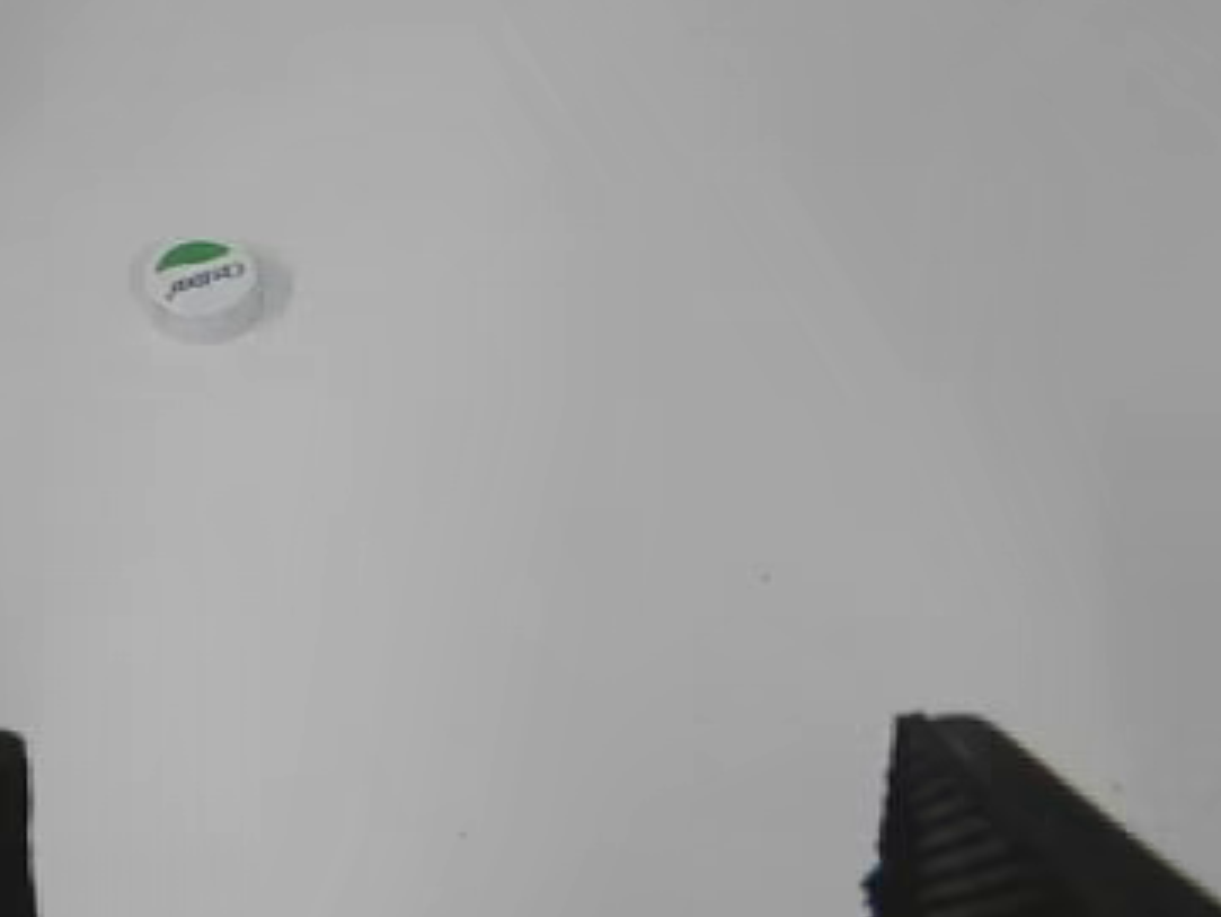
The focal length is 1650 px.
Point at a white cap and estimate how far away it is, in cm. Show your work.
Position in the image: (201, 289)
Opposite edges: (140, 289), (262, 289)
Apparent size = 262 - 140 = 122 px
Physical size ~ 3.3 cm
Distance from the camera = focal length * physical size / apparent size = 1650 * 3.3 / 122 = 44.6 cm
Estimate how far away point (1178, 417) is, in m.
0.46
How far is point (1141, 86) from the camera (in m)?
0.54
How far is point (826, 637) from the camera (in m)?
0.41
